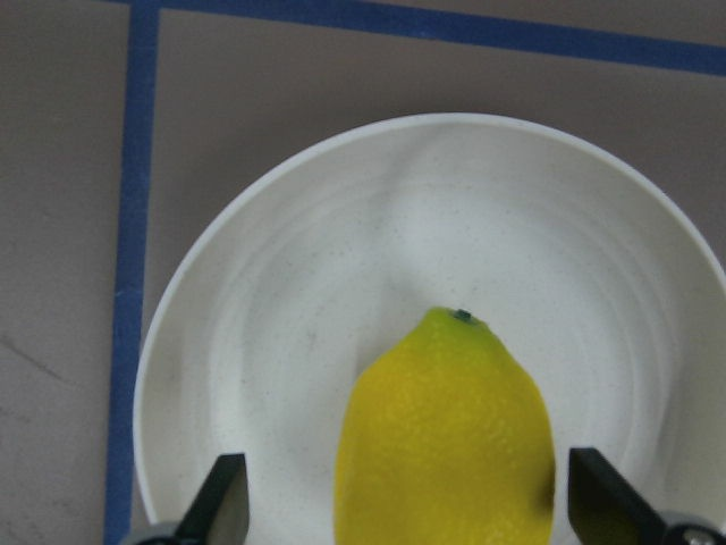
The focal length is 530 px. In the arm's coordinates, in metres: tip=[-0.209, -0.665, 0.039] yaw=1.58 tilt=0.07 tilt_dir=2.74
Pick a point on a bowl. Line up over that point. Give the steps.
Bowl: at (507, 220)
Where the gripper would land: (404, 462)
Error right in the image ≈ 0.040 m
Error up in the image ≈ 0.074 m
Image right, in the arm's axes = (cos(yaw), sin(yaw)) = (cos(1.58), sin(1.58)) = (-0.009, 1.000)
Image up, in the arm's axes = (-sin(yaw), cos(yaw)) = (-1.000, -0.009)
Move = error right × image right + error up × image up = 0.040 × (-0.009, 1.000) + 0.074 × (-1.000, -0.009) = (-0.074, 0.039) m
Target = tip + move = (-0.209, -0.665) + (-0.074, 0.039) = (-0.283, -0.626) m
Length of the move = √((-0.074)² + 0.039²) = 0.084 m
Lined up already (within 0.02 m)? 0.084 ≥ 0.02, so no
